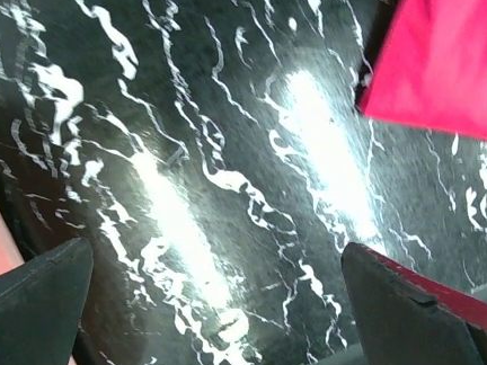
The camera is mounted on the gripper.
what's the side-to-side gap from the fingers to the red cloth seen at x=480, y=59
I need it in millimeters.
right 177 millimeters
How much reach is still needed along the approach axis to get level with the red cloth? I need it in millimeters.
approximately 183 millimeters
